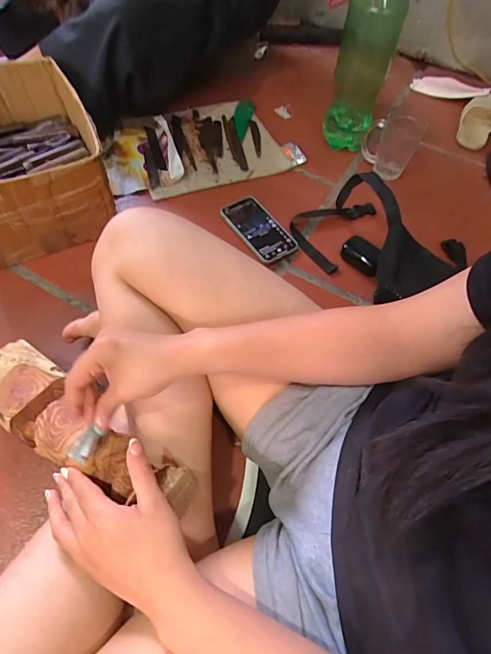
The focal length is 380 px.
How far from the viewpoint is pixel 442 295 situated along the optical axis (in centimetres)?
32.9

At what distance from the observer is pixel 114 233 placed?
433 mm

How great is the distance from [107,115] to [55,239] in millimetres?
397

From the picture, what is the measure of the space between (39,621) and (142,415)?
0.186m

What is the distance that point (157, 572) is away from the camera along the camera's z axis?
0.299 m

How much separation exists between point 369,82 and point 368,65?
40 millimetres

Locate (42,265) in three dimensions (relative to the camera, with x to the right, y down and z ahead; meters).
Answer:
(-0.356, -0.108, 0.662)

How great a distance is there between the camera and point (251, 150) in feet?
2.721

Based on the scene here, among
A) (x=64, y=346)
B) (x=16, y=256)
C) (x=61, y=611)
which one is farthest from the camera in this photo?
(x=16, y=256)

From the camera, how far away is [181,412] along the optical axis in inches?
16.28

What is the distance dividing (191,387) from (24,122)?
73.6 cm

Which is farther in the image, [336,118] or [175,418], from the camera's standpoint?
[336,118]

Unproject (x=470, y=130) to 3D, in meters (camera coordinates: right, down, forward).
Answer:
(0.570, -0.500, 0.960)

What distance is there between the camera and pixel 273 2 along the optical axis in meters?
0.962

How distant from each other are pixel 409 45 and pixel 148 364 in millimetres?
1360

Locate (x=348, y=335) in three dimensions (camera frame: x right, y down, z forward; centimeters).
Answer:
(9.9, 0.9, 36.3)

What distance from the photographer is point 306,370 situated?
0.375m

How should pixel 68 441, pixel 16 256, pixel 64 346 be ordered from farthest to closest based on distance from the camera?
pixel 16 256 → pixel 64 346 → pixel 68 441

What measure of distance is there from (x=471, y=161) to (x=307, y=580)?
98.5 cm

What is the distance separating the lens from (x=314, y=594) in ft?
1.056

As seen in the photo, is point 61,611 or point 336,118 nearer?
point 61,611

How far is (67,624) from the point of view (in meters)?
0.315
